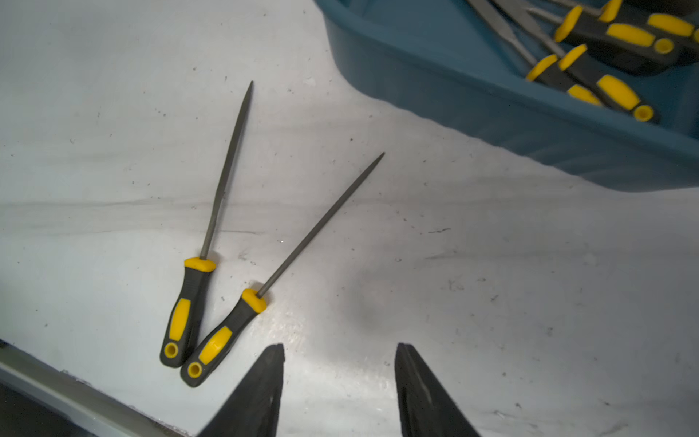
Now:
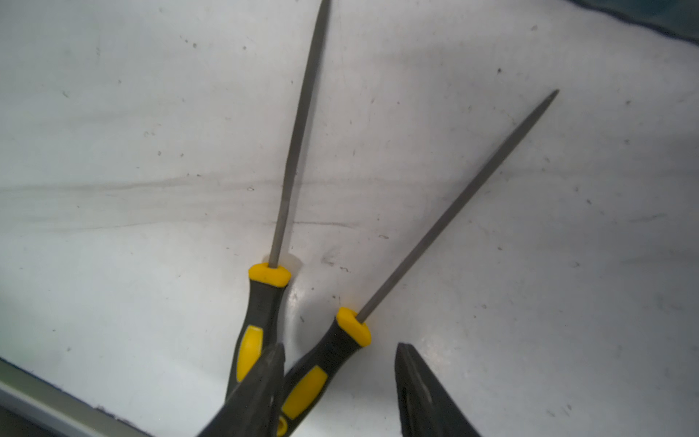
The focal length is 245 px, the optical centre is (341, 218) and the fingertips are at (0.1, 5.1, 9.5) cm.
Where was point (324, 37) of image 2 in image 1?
[247, 114]
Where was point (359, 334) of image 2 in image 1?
[255, 305]
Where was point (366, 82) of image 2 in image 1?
[272, 143]
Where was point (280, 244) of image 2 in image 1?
[209, 244]
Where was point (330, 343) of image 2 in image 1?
[238, 312]
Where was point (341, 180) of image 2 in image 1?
[253, 203]
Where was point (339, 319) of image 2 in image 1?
[244, 296]
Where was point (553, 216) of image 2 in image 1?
[384, 228]
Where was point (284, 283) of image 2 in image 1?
[209, 269]
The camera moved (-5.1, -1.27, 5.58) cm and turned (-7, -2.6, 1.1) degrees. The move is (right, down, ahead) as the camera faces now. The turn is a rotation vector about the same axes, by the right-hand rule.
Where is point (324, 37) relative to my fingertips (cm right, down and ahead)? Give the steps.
In image 1: (247, 114)
Lens distortion: small
Without the rotation = (247, 114) rotated by (7, 2.6, -1.1) degrees = (252, 81)
Shift in x = 252 - 324 = -72 px
Pixels from centre = 252 - 341 = -89 px
Depth = (focal length * move right - pixels from centre * move ahead) / shift = (245 * (-5.1) - (-89) * 5.58) / (-72) = (-1249.5 - (-496.62)) / (-72) = -752.88 / (-72) = 10.5 cm
Right of the camera ~ -0.8 cm
Down from the camera ~ -7.3 cm
From the fingertips = (right, down, depth) - fingertips = (-0.8, -7.3, 10.5) - (0.1, 5.1, 9.5) = (-0.9, -12.4, 1.0) cm
Would the fingertips close on that exact spot? no
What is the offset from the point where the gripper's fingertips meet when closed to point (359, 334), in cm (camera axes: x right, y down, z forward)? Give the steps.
In image 1: (255, 305)
Lens distortion: small
Without the rotation = (255, 305) rotated by (7, 2.6, -1.1) degrees = (271, 273)
Shift in x = 271 - 359 = -88 px
Pixels from centre = 271 - 341 = -70 px
Depth = (focal length * move right - pixels from centre * move ahead) / shift = (245 * (-5.1) - (-70) * 5.58) / (-88) = (-1249.5 - (-390.6)) / (-88) = -858.9 / (-88) = 9.8 cm
Right of the camera ~ 0.7 cm
Down from the camera ~ 4.3 cm
From the fingertips = (right, down, depth) - fingertips = (0.7, 4.3, 9.8) - (0.1, 5.1, 9.5) = (0.6, -0.8, 0.3) cm
Would the fingertips close on that exact spot? maybe
